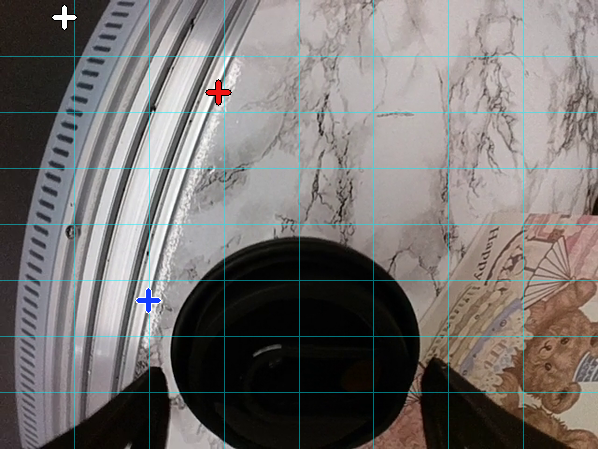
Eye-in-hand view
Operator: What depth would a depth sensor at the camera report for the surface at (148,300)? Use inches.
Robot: 8.2
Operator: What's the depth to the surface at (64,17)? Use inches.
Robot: 7.6
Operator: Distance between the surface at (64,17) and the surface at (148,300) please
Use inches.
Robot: 10.0
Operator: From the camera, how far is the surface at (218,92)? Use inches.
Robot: 8.1
